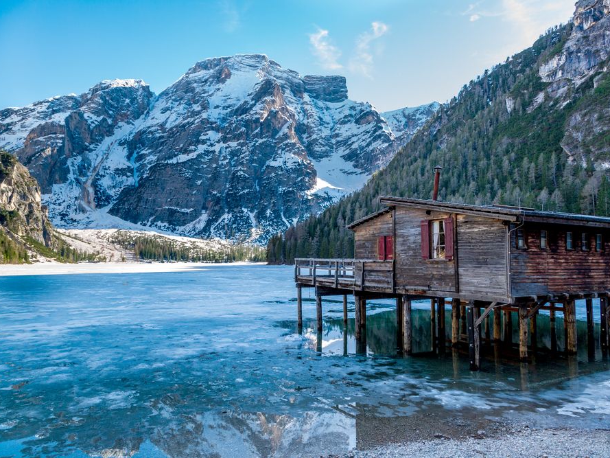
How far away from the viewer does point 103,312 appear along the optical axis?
4495cm

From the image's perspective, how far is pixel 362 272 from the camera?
88.0 feet

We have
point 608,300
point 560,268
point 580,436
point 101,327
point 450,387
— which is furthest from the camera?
point 101,327

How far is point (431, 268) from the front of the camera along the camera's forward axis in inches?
882

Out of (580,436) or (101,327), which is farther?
(101,327)

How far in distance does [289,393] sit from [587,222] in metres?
16.8

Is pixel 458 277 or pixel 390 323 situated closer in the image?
pixel 458 277

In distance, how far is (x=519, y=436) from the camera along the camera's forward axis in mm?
12480

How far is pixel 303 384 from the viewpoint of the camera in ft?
62.3

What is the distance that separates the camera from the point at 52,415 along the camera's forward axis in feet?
51.2

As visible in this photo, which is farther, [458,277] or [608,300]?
[608,300]

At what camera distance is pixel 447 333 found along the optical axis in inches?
1331

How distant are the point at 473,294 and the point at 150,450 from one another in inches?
586

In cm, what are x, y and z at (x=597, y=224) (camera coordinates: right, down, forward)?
(1489, -24, 2183)

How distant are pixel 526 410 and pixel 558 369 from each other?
7.43 metres

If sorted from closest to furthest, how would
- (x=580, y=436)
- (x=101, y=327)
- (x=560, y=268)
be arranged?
(x=580, y=436) → (x=560, y=268) → (x=101, y=327)

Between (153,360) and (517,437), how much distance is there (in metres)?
18.9

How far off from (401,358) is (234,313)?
23.6m

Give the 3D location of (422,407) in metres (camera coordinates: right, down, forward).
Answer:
(4.21, 6.40, 15.47)

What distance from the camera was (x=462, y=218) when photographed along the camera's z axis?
2094 cm

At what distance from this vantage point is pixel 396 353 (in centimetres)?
2566

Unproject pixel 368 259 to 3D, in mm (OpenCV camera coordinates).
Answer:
(4334, 2057, 29321)

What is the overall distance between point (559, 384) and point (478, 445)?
28.9 ft
